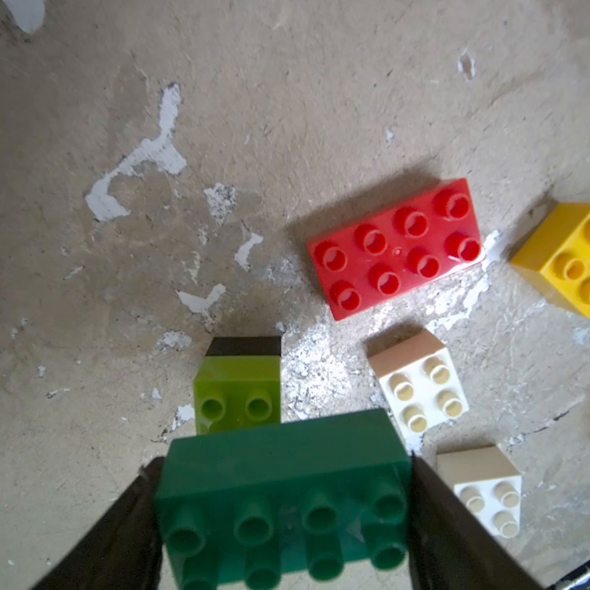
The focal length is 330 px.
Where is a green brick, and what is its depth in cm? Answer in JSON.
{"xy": [280, 498], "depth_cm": 7.8}
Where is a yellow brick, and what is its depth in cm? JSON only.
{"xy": [578, 256], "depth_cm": 12.9}
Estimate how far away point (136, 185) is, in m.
0.14
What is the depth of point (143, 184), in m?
0.14
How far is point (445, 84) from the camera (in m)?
0.13
